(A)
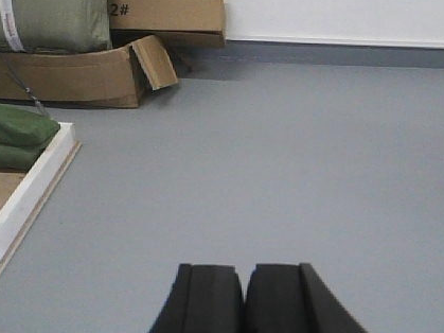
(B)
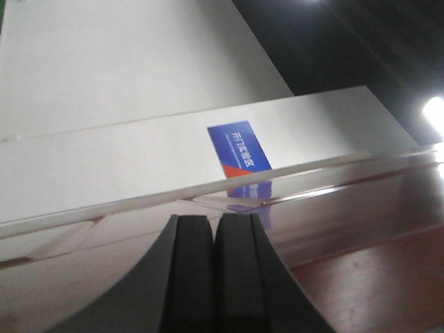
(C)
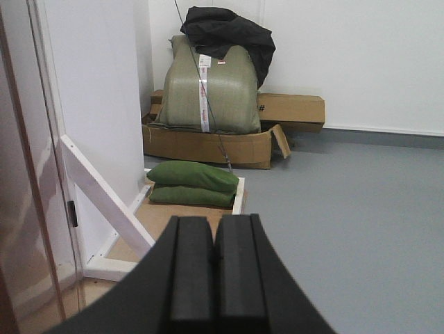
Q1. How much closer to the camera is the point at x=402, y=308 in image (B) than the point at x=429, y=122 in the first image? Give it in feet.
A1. 6.1

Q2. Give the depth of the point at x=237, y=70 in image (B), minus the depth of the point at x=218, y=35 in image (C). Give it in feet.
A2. 1.3

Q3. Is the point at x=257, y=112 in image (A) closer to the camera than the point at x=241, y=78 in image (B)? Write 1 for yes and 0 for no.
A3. 1

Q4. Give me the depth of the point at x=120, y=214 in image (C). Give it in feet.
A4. 3.8

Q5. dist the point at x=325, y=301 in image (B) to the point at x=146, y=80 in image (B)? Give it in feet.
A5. 7.3

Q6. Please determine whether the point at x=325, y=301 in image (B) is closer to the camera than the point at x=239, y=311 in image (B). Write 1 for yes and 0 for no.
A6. 0

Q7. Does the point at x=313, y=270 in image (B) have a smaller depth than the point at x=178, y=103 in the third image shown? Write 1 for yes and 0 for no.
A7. 1

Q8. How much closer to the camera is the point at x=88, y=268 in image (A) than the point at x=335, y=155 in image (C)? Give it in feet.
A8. 3.2

